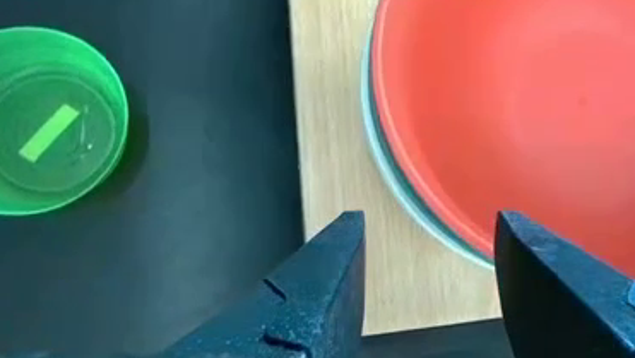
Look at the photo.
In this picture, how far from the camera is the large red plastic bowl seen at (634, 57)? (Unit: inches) 8.0 in from the camera.
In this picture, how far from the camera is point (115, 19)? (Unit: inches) 16.9 in from the camera.
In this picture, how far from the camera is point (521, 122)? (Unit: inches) 8.5 in from the camera.
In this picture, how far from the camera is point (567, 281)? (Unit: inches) 2.8 in from the camera.
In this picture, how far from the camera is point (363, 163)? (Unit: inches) 11.2 in from the camera.
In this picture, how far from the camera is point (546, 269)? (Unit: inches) 3.0 in from the camera.
